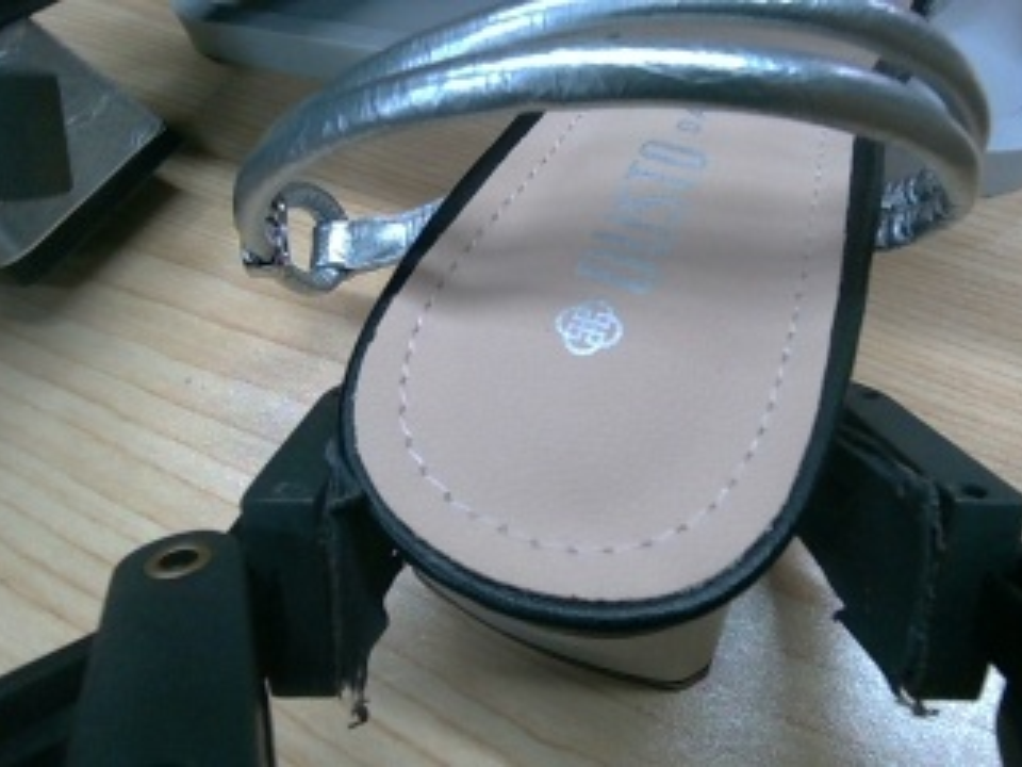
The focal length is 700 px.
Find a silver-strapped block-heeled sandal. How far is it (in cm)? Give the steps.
Position in the image: (598, 372)
Opposite edges: (304, 102), (840, 393)
Size in the image = √((840 - 304)² + (393 - 102)²) = 610 px
Real size ≈ 5.8 cm
Distance = focal length · real size / size in the image = 700 · 5.8 / 610 = 6.7 cm
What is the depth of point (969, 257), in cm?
13.7
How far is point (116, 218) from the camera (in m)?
0.17
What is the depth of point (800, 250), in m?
0.07
